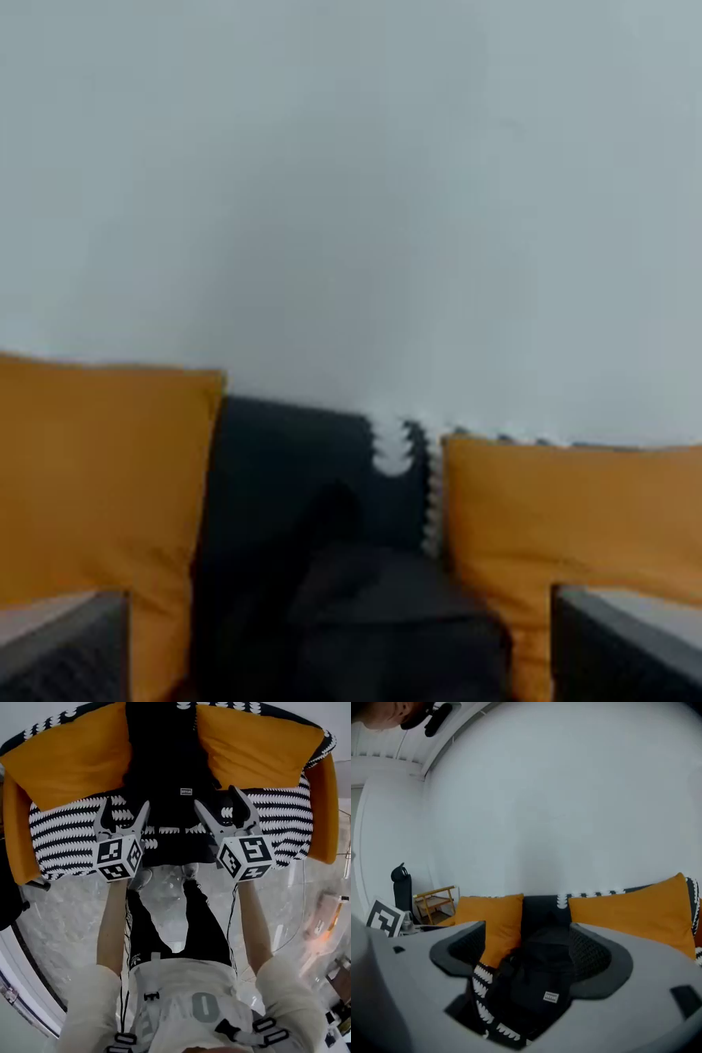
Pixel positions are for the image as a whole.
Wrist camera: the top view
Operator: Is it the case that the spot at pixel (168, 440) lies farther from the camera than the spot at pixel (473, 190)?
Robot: No.
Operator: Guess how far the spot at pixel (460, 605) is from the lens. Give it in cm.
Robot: 35.2cm.
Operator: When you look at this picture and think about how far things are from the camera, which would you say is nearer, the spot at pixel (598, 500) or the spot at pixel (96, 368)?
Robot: The spot at pixel (96, 368).
